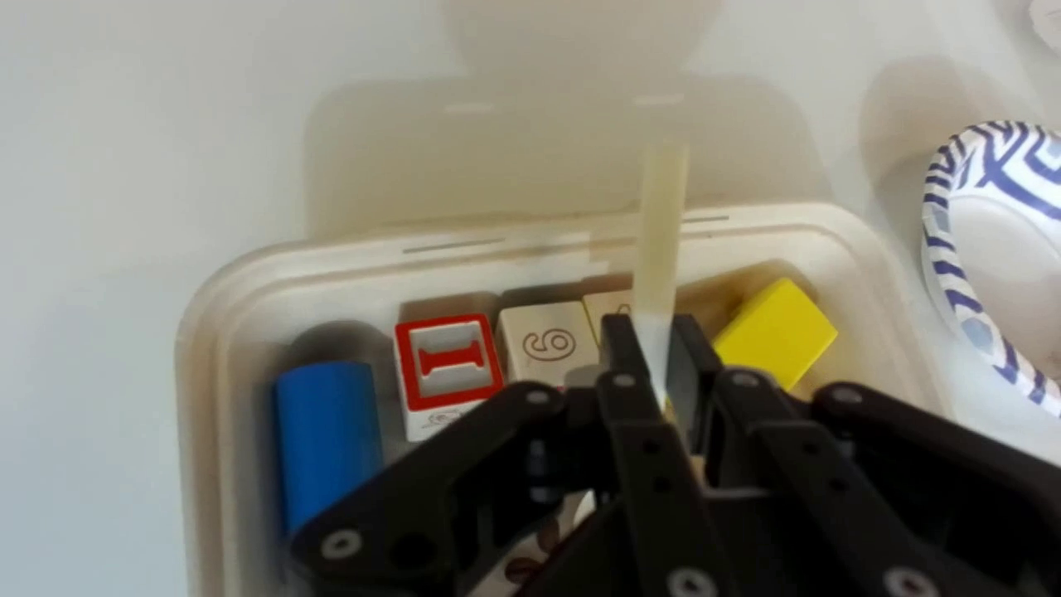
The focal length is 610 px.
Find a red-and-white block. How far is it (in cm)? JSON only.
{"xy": [451, 378], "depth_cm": 22.0}
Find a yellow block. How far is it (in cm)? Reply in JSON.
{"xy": [779, 334], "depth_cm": 24.5}
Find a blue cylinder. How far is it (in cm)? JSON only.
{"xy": [322, 392], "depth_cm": 19.1}
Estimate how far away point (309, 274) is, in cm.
21.6
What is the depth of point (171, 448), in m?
0.194
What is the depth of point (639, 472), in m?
0.092
